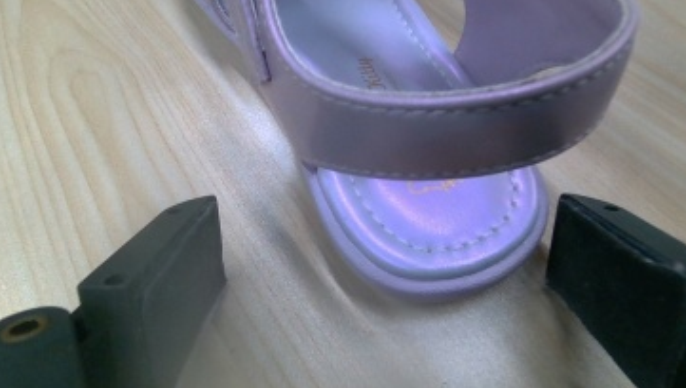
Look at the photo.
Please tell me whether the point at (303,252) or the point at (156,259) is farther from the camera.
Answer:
The point at (303,252).
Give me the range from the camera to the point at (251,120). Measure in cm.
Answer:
12.5 cm.
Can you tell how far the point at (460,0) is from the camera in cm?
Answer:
14.9 cm.
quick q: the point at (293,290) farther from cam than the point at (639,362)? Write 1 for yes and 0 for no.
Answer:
1
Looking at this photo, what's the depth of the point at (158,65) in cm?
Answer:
13.9 cm.
